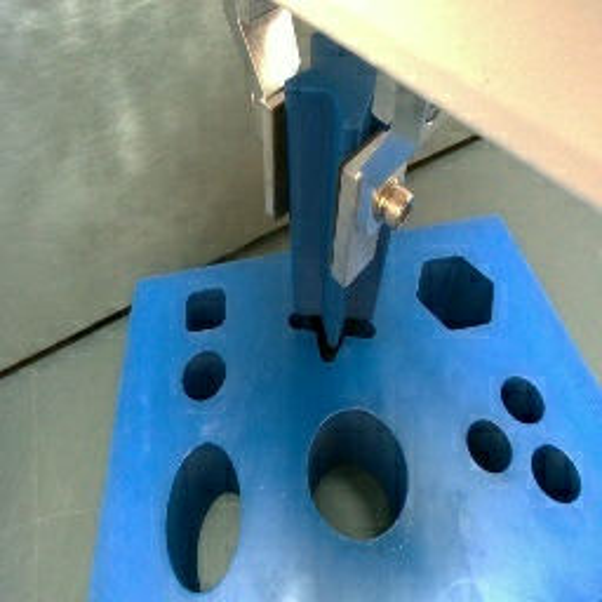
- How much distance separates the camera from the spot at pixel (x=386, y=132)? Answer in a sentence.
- In camera coordinates, the spot at pixel (x=386, y=132) has a depth of 10.4 centimeters.
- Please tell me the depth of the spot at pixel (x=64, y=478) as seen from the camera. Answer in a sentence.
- The spot at pixel (x=64, y=478) is at a depth of 21.6 centimeters.
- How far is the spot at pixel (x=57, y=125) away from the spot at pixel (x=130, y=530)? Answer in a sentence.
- The 3D distance between the spot at pixel (x=57, y=125) and the spot at pixel (x=130, y=530) comes to 21.2 centimeters.
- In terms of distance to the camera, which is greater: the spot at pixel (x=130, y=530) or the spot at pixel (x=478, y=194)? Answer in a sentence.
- Out of the spot at pixel (x=130, y=530) and the spot at pixel (x=478, y=194), the one further from the camera is the spot at pixel (x=478, y=194).
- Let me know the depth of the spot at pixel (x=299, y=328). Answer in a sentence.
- In this image, the depth of the spot at pixel (x=299, y=328) is roughly 20.3 centimeters.
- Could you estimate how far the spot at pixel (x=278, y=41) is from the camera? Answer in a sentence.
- The spot at pixel (x=278, y=41) lies at roughly 12.0 centimeters from the camera.
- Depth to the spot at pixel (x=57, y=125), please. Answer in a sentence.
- From the viewpoint of this photo, the spot at pixel (x=57, y=125) is 25.0 centimeters away.
